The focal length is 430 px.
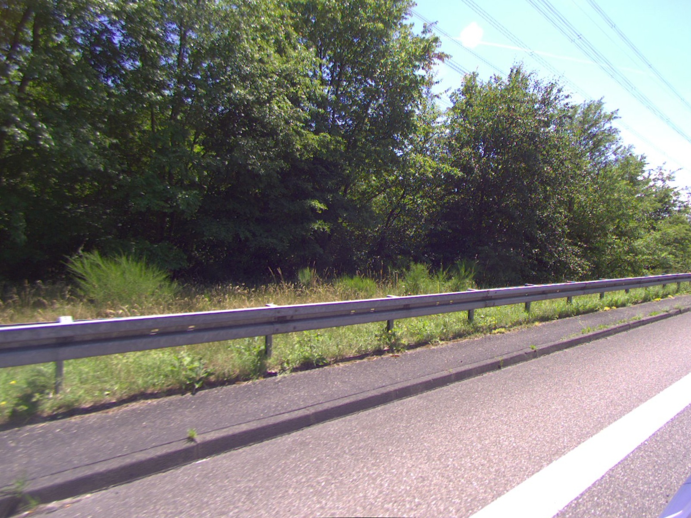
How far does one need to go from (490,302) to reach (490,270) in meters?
9.41

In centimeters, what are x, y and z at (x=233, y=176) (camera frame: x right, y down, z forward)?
(-301, -215, 1172)

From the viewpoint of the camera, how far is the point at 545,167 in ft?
56.9

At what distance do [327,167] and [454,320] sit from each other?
8068 millimetres

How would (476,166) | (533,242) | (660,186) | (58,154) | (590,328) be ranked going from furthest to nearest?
1. (660,186)
2. (533,242)
3. (476,166)
4. (58,154)
5. (590,328)

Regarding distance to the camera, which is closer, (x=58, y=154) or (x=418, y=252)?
(x=58, y=154)

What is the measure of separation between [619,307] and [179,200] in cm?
1094

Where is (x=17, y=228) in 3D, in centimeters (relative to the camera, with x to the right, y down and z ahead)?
(-665, -61, 905)

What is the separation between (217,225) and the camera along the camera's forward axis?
1186 cm

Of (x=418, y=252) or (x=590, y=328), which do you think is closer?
(x=590, y=328)

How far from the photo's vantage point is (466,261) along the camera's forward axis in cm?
1466

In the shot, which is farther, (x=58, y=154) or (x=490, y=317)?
(x=58, y=154)

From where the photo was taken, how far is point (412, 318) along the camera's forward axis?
717cm

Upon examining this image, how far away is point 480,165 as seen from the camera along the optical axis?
16770 mm

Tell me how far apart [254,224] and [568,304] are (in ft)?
27.8

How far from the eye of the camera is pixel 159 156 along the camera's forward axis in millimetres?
10212

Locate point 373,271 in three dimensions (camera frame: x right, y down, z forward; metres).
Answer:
(1.08, 0.47, 16.56)

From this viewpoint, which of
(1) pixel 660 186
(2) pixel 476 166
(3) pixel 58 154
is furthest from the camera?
(1) pixel 660 186

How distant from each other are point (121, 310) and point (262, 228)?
656 cm

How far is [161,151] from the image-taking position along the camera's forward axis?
35.7 feet

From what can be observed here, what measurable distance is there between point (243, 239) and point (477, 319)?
271 inches

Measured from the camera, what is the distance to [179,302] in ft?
28.3

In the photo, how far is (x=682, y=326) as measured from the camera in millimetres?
8837
